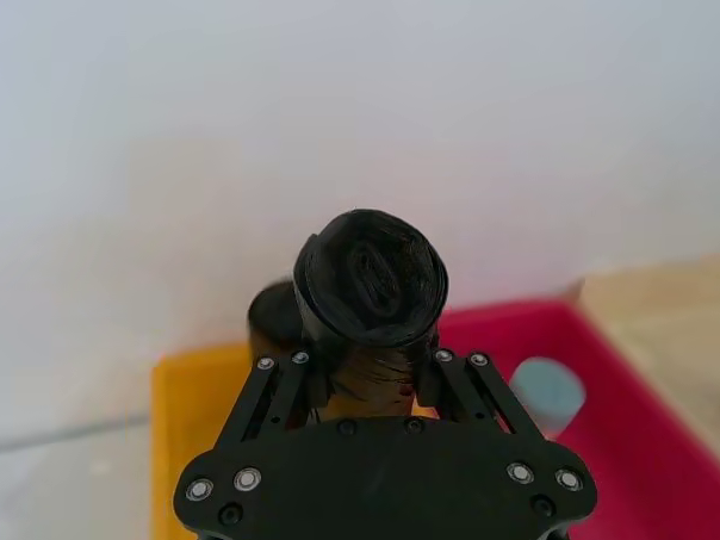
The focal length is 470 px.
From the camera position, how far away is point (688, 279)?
0.54m

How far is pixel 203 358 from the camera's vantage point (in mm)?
358

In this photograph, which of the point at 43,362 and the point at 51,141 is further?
the point at 43,362

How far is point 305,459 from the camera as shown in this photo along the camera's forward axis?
109mm

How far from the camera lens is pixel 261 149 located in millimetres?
280

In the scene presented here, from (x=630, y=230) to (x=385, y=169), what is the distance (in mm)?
278

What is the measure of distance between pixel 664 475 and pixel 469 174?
0.28 m

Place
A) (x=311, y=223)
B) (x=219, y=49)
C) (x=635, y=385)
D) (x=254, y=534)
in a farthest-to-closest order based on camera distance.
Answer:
(x=635, y=385)
(x=311, y=223)
(x=219, y=49)
(x=254, y=534)

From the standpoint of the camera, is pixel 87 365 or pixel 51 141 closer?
pixel 51 141

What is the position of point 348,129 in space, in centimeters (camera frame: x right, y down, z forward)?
(-0.7, -8.6, 28.9)

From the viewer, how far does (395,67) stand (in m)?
0.27

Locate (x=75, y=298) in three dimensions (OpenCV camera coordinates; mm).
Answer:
(-187, 19, 303)

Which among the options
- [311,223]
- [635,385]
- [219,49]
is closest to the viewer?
[219,49]

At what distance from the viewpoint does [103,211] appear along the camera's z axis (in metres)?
0.28

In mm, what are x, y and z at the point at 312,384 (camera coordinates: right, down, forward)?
(-16, 39, 159)

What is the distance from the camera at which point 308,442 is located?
11.4 centimetres

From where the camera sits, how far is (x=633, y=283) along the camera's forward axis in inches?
19.94

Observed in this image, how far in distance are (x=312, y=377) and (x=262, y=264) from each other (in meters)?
0.19

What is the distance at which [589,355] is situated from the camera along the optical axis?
17.21 inches

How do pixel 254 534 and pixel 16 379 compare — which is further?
pixel 16 379

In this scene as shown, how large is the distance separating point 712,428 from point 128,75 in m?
0.57

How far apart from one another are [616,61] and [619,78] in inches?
0.55

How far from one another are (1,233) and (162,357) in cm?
14.2
